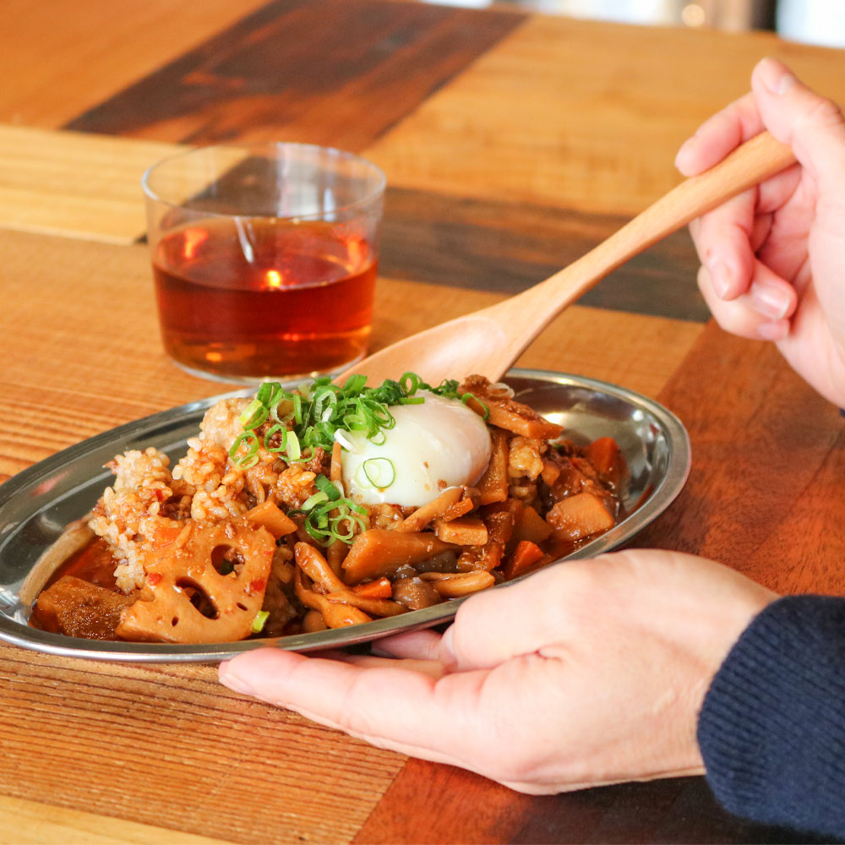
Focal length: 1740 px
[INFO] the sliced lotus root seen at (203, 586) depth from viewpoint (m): 0.517
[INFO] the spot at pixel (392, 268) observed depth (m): 0.799
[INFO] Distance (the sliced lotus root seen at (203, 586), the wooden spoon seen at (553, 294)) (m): 0.196
